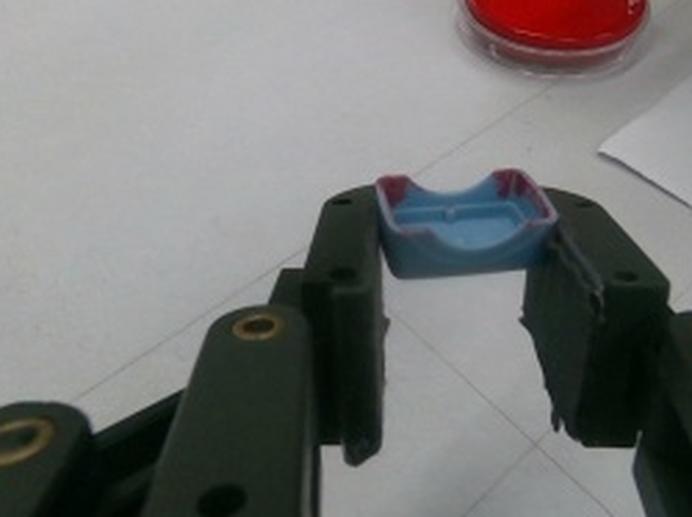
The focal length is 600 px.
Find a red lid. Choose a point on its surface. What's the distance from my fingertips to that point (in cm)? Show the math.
Where the fingertips would meet: at (441, 270), depth ≈ 10.8 cm
Red lid: at (554, 6), depth ≈ 24.8 cm
Forward = object depth - fingertip depth = 24.8 - 10.8 = 14.0 cm
Right of the fingertips ≈ 5.3 cm
Down from the fingertips ≈ -11.6 cm
Distance = sqrt(forward^2 + right^2 + down^2) = sqrt(14.0^2 + 5.3^2 + (-11.6)^2) = 18.9 cm
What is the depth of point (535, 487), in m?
0.149
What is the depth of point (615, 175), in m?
0.211
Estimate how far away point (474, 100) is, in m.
0.233
